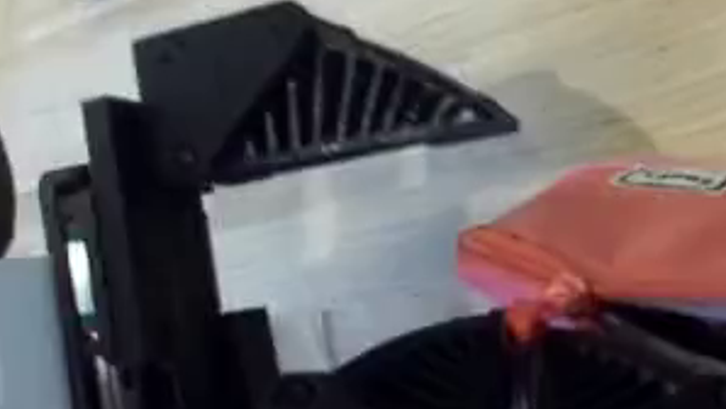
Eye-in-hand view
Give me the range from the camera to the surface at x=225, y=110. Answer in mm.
253
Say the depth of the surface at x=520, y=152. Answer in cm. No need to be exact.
35
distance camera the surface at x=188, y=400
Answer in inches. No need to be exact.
10
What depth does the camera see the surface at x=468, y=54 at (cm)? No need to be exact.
37
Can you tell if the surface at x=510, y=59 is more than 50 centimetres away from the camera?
No
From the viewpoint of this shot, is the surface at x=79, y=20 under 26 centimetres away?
No
